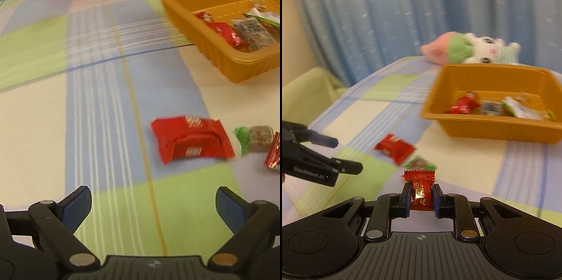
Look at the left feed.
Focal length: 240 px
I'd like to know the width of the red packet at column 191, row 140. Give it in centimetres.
3.5 cm
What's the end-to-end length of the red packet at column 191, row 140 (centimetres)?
6.6 cm
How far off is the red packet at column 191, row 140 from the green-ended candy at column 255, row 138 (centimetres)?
6.0 cm
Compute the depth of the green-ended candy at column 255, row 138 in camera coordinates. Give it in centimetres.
20.5 cm
